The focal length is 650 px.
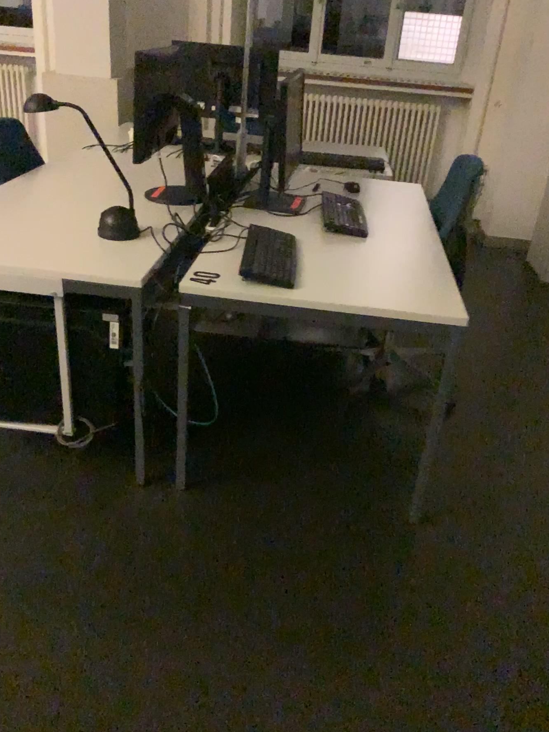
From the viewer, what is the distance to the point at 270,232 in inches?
87.1

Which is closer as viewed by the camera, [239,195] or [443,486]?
[443,486]

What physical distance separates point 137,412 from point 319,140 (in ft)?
10.4

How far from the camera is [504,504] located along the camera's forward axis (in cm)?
225

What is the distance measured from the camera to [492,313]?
3.76 meters

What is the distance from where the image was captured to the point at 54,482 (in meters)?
2.14

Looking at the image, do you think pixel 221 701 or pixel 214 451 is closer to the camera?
pixel 221 701

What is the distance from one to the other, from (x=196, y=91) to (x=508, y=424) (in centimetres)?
226

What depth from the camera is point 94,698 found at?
1.50 metres

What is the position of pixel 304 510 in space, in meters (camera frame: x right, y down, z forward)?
(0.10, 0.47, 2.15)

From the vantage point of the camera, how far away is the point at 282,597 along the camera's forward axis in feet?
5.96

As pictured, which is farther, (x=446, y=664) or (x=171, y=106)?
(x=171, y=106)

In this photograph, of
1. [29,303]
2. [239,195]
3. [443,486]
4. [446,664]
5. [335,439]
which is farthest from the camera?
[239,195]

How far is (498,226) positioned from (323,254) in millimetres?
3120

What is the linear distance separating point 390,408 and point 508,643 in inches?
45.2

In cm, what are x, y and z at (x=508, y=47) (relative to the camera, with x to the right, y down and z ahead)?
(157, -215, 438)

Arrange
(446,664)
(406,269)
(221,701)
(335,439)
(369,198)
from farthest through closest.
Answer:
1. (369,198)
2. (335,439)
3. (406,269)
4. (446,664)
5. (221,701)

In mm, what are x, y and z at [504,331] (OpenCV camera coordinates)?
(1246, -186, 3550)

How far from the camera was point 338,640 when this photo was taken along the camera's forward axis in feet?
5.59

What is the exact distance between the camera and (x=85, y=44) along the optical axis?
3.91 metres

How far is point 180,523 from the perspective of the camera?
6.71 ft

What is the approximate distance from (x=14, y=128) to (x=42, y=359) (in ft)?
3.98

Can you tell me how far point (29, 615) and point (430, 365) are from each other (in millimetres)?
1893
